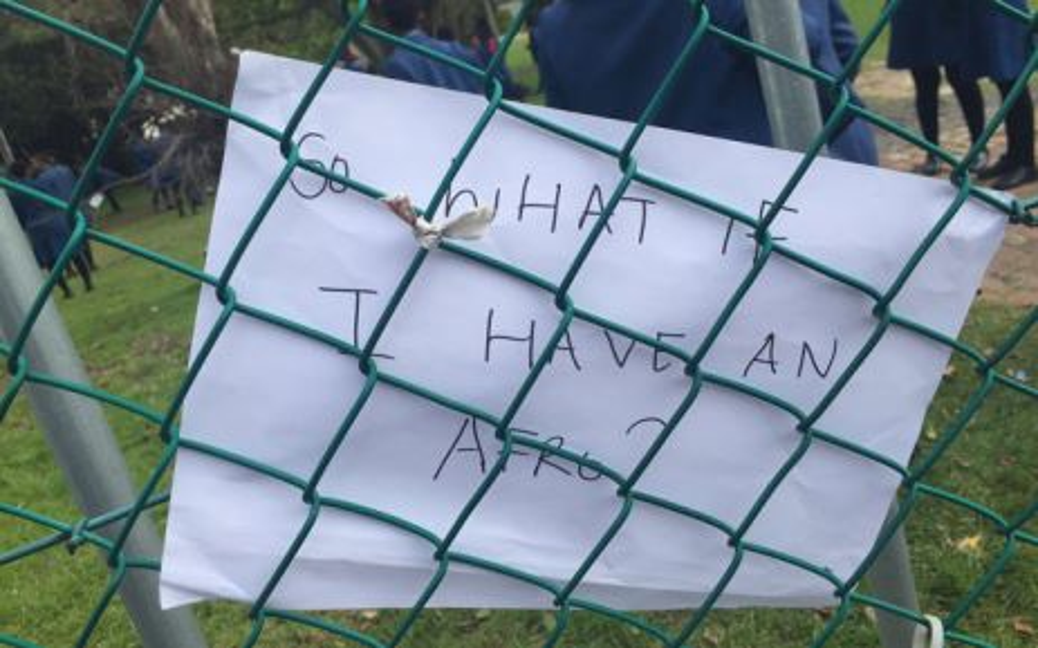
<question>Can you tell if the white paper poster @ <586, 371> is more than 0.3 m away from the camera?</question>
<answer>yes</answer>
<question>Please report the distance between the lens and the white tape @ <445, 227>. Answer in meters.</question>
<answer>The depth is 0.623 m.</answer>
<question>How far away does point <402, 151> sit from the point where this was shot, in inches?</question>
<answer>It's 24.7 in away.</answer>
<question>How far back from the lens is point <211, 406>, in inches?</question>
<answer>The depth is 24.9 in.</answer>
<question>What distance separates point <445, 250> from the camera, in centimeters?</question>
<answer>Looks like 62.7 cm.</answer>
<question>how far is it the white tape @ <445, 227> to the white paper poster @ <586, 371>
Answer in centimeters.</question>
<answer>Around 8.1 cm.</answer>
